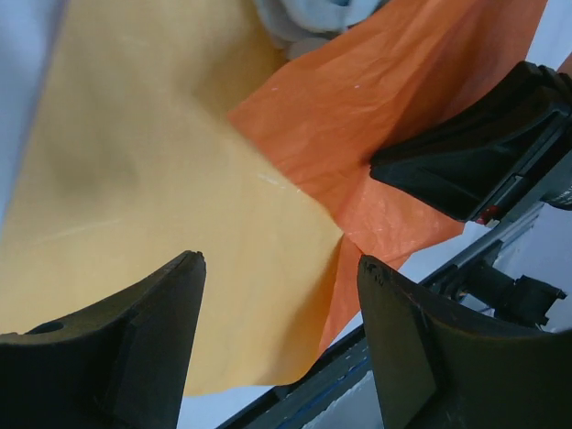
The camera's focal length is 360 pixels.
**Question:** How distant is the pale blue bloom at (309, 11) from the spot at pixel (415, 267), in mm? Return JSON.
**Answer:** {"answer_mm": 386}

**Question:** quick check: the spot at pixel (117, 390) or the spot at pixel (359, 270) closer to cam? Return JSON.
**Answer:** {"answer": "spot at pixel (117, 390)"}

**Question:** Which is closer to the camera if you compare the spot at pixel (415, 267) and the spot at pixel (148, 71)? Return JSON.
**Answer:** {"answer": "spot at pixel (148, 71)"}

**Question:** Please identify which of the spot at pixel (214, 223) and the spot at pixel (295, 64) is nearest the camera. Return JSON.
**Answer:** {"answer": "spot at pixel (295, 64)"}

